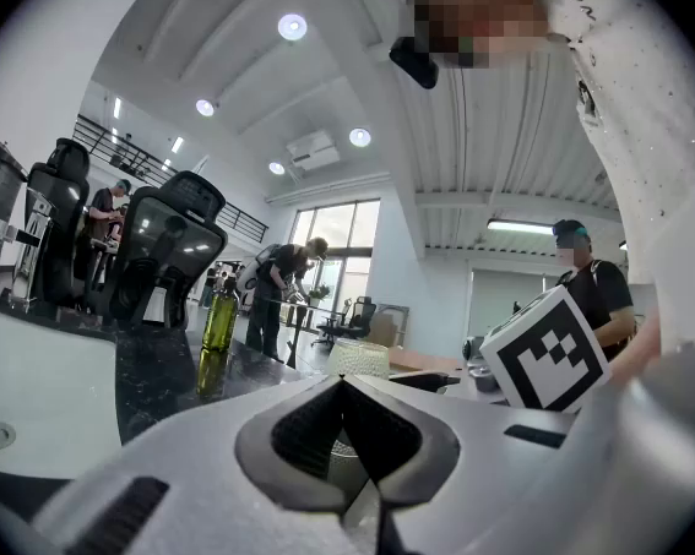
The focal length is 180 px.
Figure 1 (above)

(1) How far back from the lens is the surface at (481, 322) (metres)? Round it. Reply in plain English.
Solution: It's 3.2 metres away.
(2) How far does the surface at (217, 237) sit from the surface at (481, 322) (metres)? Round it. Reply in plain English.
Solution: Roughly 4.3 metres in a straight line.
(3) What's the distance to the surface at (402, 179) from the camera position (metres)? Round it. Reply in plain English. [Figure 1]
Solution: Maybe 2.2 metres.
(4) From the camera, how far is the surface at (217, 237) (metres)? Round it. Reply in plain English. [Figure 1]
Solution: Depth: 0.8 metres.
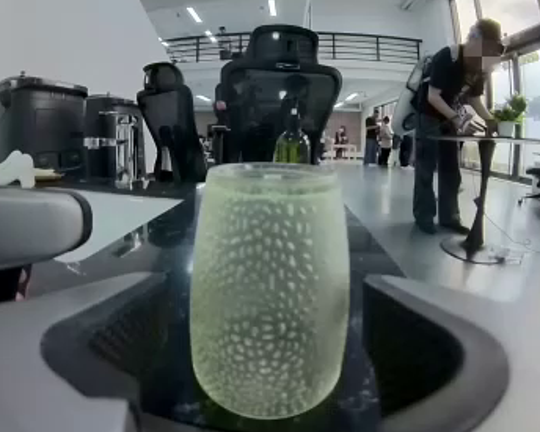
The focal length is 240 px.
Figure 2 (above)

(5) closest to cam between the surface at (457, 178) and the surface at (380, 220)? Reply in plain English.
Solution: Should be the surface at (457, 178).
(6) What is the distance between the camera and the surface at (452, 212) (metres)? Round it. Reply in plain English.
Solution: I'd estimate 1.7 metres.
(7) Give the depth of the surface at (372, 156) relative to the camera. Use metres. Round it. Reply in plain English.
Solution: It's about 5.3 metres away.
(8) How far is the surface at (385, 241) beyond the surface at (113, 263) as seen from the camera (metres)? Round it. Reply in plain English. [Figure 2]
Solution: Something like 1.4 metres.
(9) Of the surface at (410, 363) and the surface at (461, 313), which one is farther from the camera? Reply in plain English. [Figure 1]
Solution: The surface at (461, 313) lies farther out.
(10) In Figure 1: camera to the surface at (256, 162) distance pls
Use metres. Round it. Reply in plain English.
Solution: About 4.9 metres.
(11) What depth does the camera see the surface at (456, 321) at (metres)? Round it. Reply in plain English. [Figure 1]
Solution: 3.5 metres, roughly.
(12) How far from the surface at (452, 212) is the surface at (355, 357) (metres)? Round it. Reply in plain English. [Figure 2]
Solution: Roughly 2.2 metres in a straight line.
